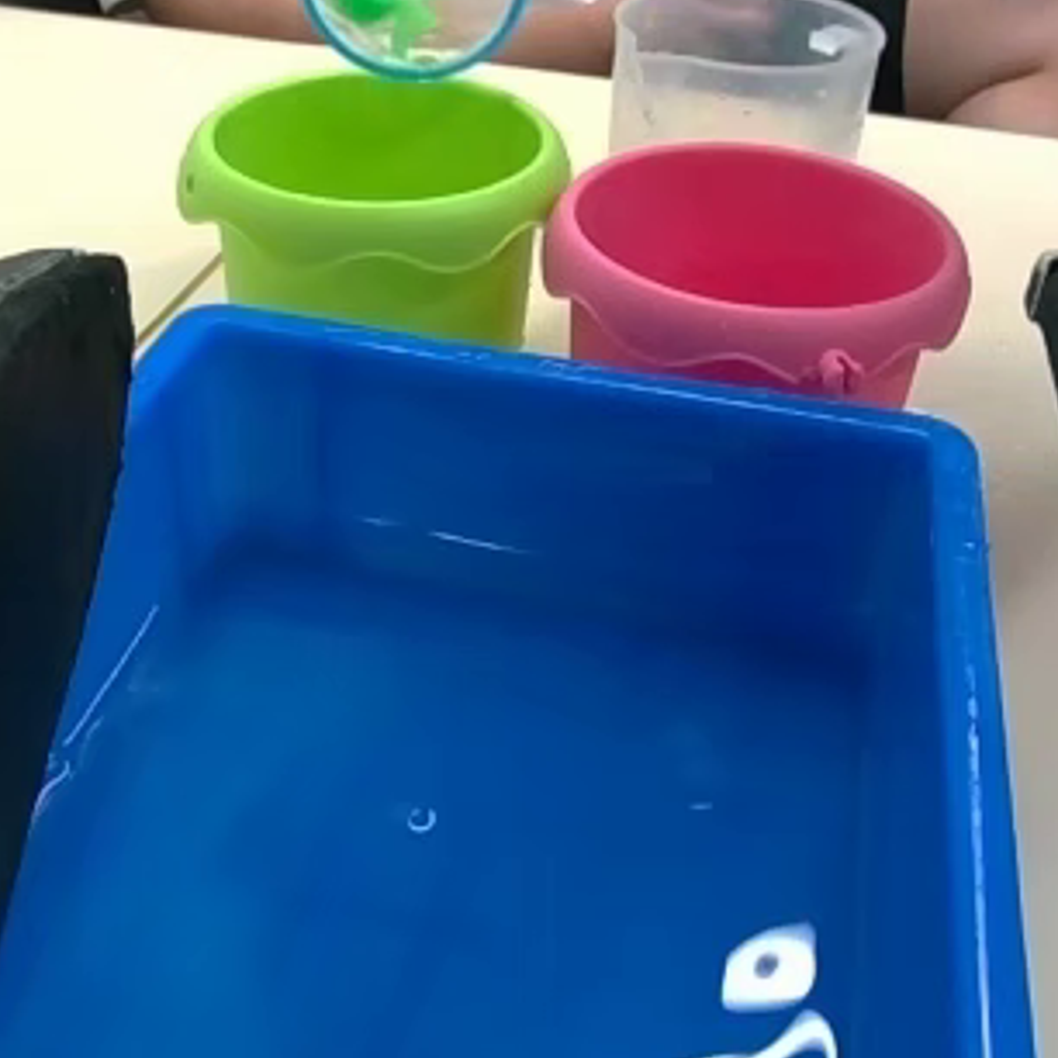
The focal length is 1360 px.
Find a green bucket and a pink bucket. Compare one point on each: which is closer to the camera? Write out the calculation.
Green bucket: at (402, 229), depth ≈ 36.0 cm
Pink bucket: at (724, 264), depth ≈ 40.9 cm
Comparison: 36.0 < 40.9
Closer: green bucket
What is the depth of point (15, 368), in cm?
7.4
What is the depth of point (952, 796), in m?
0.217
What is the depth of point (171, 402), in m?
0.309
